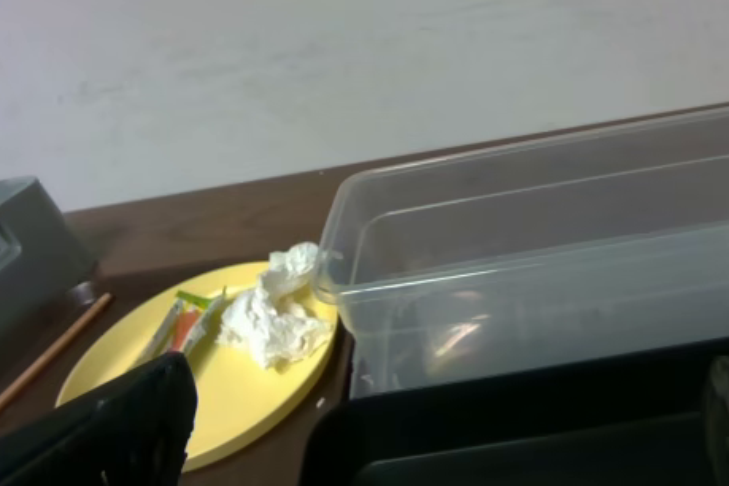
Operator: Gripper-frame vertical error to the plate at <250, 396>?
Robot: Shift 168 mm down.
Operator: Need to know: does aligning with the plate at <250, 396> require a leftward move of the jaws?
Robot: Yep.
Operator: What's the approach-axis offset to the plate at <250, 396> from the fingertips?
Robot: 172 mm along the approach axis.
